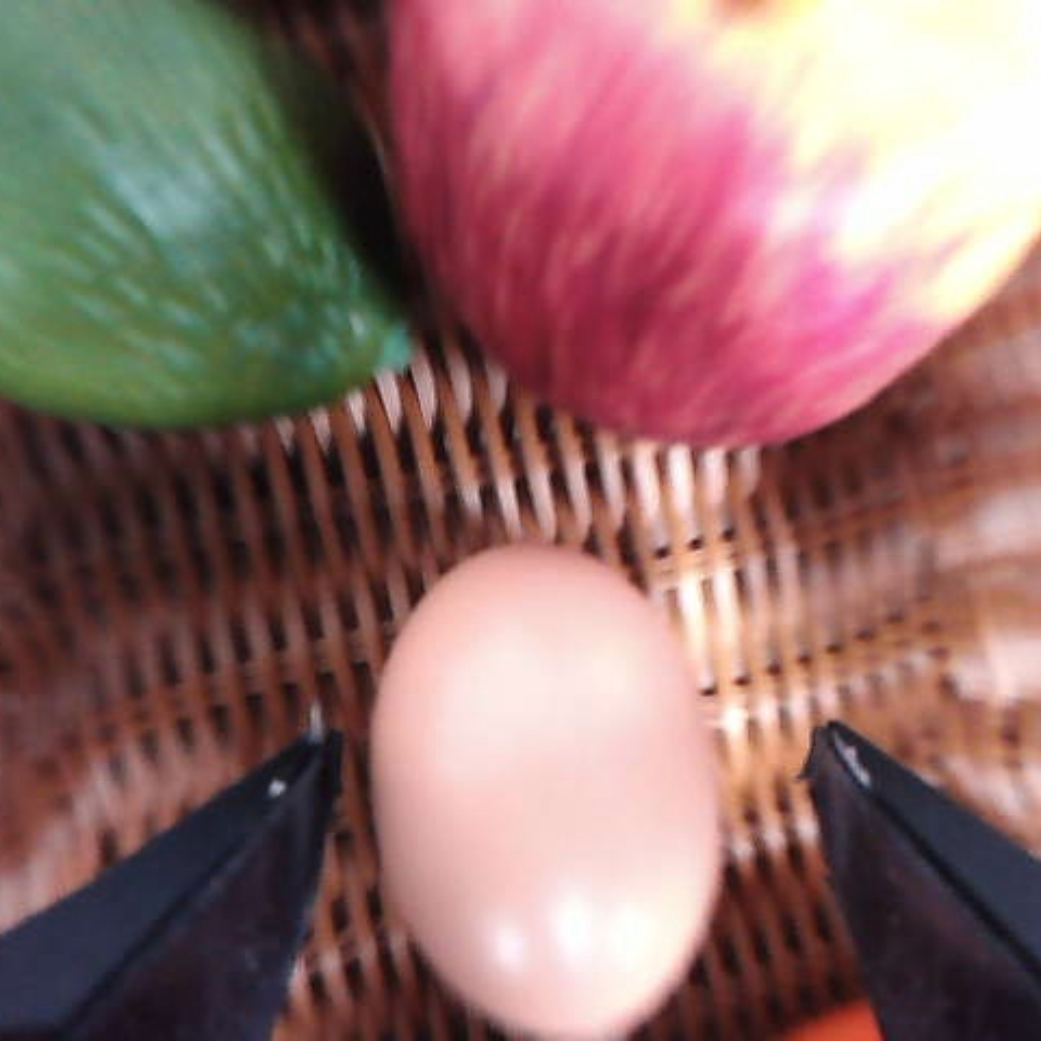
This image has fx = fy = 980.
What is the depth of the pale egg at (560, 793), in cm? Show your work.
Actual size ≈ 4.2 cm
Edge pixels: (371, 793), (718, 793)
Size in the image = 718 - 371 = 347 px
Depth = focal length * actual size / size in the image = 980 * 4.2 / 347 = 11.9 cm
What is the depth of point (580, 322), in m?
0.091
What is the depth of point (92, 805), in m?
0.142
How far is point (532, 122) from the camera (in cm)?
8.1
